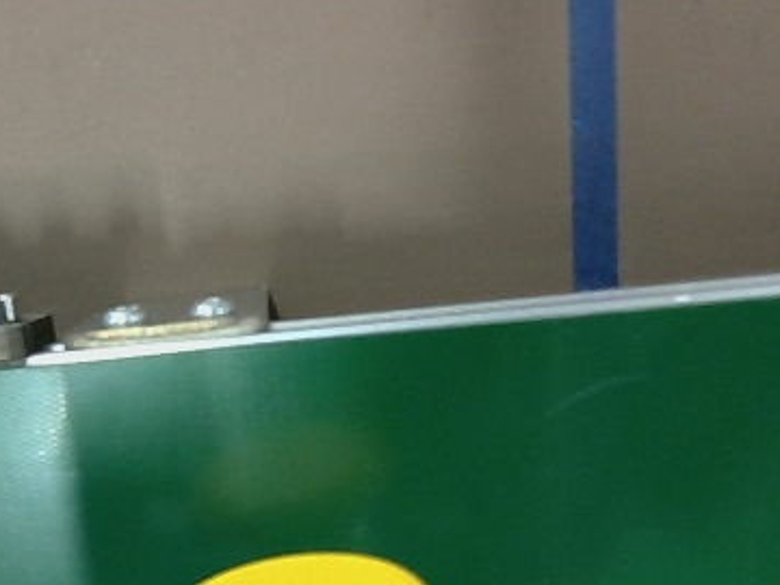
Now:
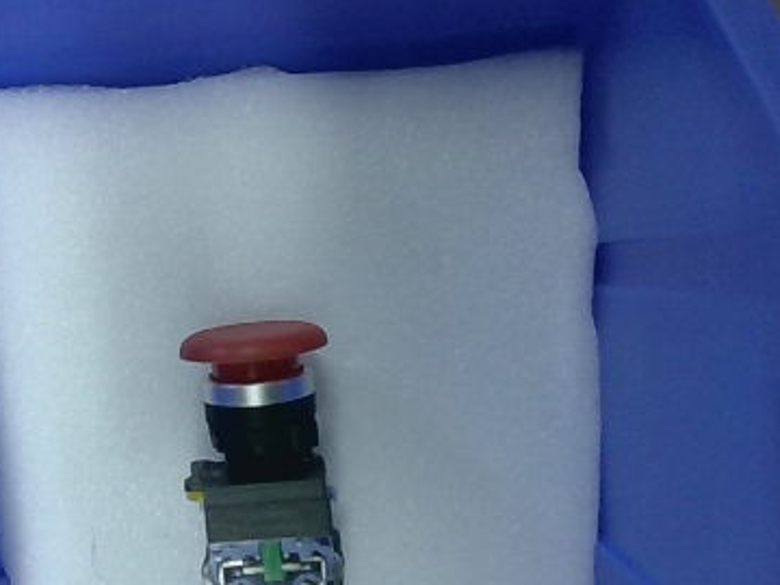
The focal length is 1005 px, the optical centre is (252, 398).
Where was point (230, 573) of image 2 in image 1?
out of view
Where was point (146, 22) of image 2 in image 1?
out of view
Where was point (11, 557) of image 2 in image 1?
out of view
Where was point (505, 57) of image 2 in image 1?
out of view
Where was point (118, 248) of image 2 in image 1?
out of view
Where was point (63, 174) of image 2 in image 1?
out of view
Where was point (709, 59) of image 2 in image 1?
out of view
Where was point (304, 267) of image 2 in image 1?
out of view
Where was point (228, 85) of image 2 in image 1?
out of view
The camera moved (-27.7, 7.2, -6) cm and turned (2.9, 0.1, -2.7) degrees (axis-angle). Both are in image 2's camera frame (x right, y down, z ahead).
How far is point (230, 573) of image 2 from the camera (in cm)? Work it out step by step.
Same point in image 1: out of view, so can't triangulate
Depth ≈ 25.7 cm
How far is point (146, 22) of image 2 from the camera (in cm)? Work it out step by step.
Same point in image 1: out of view, so can't triangulate
Depth ≈ 25.0 cm
